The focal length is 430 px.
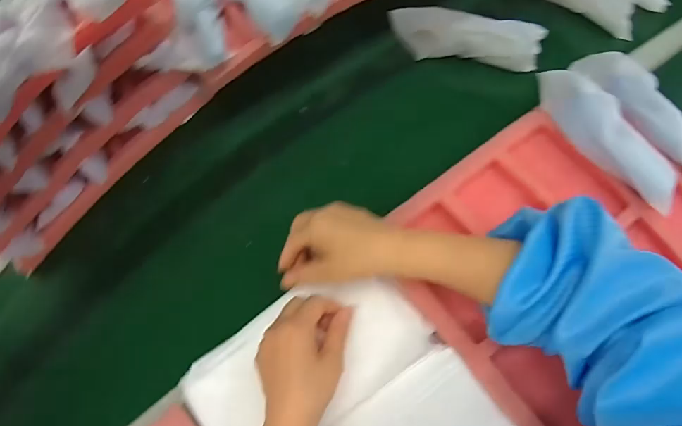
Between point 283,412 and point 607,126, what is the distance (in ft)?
1.42

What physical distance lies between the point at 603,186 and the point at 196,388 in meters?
0.49

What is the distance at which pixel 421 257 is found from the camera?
0.37 m

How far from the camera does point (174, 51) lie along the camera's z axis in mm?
559

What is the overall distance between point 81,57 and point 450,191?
476 mm

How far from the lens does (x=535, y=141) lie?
454mm

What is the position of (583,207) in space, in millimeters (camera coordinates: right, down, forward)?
(203, -12, 326)

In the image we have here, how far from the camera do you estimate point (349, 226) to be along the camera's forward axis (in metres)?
0.39

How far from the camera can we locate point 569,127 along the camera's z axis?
0.43 m

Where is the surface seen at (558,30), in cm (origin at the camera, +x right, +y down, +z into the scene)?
(33.2, -30.5, 58.2)

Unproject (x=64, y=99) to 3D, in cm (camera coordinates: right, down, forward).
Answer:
(-35.8, -16.4, 47.0)

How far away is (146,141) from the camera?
610 mm

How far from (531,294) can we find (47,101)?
0.59 m

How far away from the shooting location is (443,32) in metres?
0.53

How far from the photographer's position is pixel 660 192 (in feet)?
1.20

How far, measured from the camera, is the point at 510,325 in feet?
1.06
